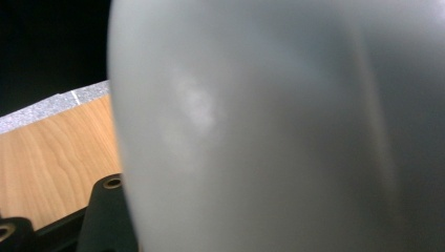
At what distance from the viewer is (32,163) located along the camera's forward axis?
362mm

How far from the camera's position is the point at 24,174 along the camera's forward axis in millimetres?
349

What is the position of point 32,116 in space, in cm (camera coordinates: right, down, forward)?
(-97.3, -4.4, 115.8)

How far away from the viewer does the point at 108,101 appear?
1.532 ft

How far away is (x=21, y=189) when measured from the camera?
1.091 feet

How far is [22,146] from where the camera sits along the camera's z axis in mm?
383

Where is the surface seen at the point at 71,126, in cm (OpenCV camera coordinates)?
(-27.6, 0.1, 41.6)

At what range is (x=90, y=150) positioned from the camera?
1.254ft

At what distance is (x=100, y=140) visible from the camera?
397mm

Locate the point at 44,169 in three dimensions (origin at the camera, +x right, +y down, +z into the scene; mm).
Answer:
(-279, 69, 355)

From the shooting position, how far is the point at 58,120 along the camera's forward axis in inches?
16.75

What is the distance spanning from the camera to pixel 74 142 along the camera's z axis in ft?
1.290
